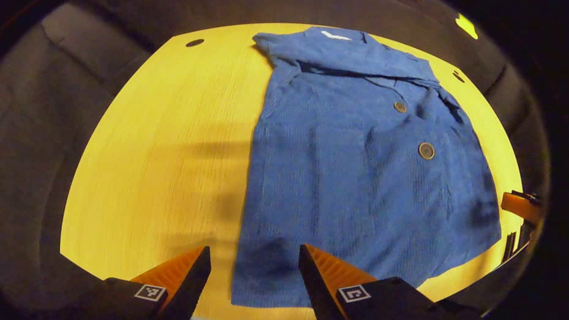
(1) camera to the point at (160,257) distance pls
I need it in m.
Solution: 0.166 meters
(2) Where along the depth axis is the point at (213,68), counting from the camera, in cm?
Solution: 32.6 centimeters
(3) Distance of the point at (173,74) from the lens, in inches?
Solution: 13.0 inches
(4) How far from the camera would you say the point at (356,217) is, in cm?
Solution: 17.6 centimeters
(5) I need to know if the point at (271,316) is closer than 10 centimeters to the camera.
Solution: no
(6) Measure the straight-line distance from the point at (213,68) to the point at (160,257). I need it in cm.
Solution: 37.0 centimeters
